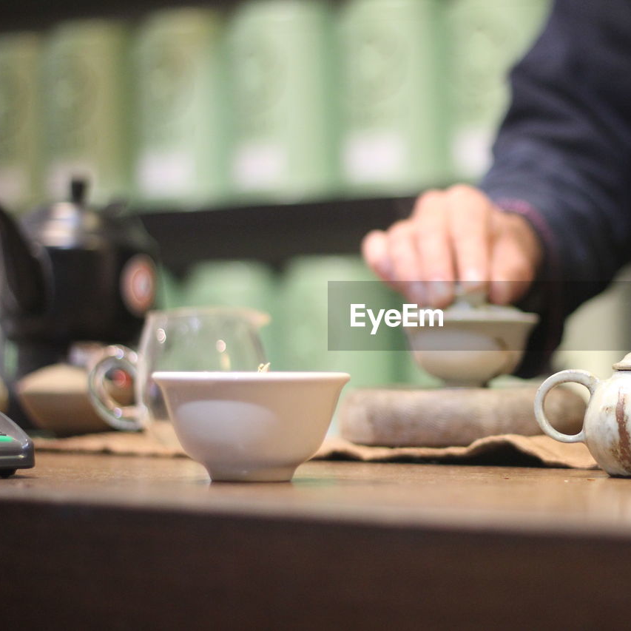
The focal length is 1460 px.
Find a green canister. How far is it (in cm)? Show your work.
Position in the image: (180, 108)
Edge pixels: (180, 205), (182, 7)
Size in pixels = sqrt((182 - 180)**2 + (205 - 7)**2) = 198 px
Physical size ~ 22.0 cm
Distance = focal length * physical size / size in pixels = 1460 * 22.0 / 198 = 162.2 cm
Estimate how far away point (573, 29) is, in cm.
141.3
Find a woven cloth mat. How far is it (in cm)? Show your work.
Position in the image: (358, 452)
Edge pixels: (32, 441), (593, 459)
Size in pixels = sqrt((593 - 32)**2 + (459 - 441)**2) = 561 px
Physical size ~ 35.5 cm
Distance = focal length * physical size / size in pixels = 1460 * 35.5 / 561 = 92.4 cm
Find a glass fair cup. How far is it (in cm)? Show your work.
Position in the image: (175, 353)
Edge pixels: (94, 405), (262, 313)
Size in pixels = sqrt((262 - 94)**2 + (405 - 313)**2) = 192 px
Physical size ~ 14.0 cm
Distance = focal length * physical size / size in pixels = 1460 * 14.0 / 192 = 106.5 cm
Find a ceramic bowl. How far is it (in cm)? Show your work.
Position in the image: (250, 419)
Edge pixels: (171, 419), (330, 419)
Size in pixels = 330 - 171 = 159 px
Physical size ~ 8.3 cm
Distance = focal length * physical size / size in pixels = 1460 * 8.3 / 159 = 76.2 cm
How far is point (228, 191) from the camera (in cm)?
159.4
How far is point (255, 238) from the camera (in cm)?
184.3
